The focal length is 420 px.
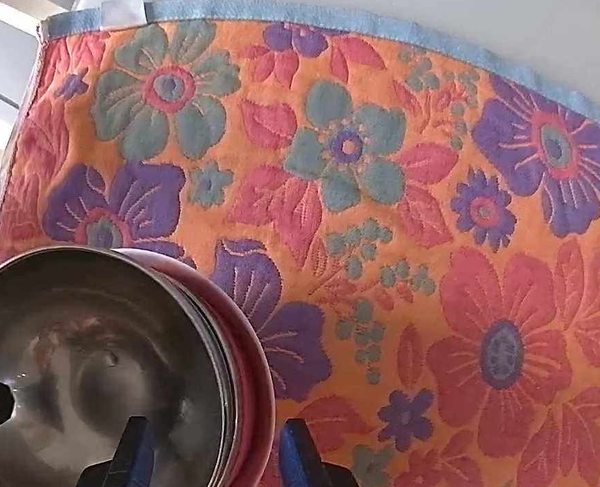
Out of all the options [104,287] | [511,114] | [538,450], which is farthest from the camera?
[511,114]

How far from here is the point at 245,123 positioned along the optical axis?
0.786 feet

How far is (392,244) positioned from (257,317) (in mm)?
83

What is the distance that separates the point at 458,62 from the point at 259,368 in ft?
0.73

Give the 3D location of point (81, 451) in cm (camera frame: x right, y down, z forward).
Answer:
(-9.4, 9.0, 15.0)

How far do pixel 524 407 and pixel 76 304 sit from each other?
0.787 feet

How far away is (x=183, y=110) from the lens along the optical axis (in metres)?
0.24

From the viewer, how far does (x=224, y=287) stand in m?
0.23

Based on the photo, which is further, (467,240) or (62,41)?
(62,41)

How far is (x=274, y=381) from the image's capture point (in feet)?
0.71

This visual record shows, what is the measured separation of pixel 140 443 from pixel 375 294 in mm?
154

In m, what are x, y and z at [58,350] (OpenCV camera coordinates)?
(-0.101, 0.043, 0.154)

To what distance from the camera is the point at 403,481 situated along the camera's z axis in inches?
8.10

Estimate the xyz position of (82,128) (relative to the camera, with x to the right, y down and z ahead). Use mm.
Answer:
(-133, -79, 240)

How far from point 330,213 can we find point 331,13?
0.14 m

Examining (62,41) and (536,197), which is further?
(62,41)

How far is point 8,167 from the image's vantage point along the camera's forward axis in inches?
9.65

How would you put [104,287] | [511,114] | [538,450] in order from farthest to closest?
[511,114]
[538,450]
[104,287]

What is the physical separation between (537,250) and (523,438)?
10.8 cm

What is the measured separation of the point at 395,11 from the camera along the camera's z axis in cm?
25.5

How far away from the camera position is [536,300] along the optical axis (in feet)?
0.71

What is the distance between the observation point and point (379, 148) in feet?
0.77

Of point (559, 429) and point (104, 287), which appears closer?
point (104, 287)
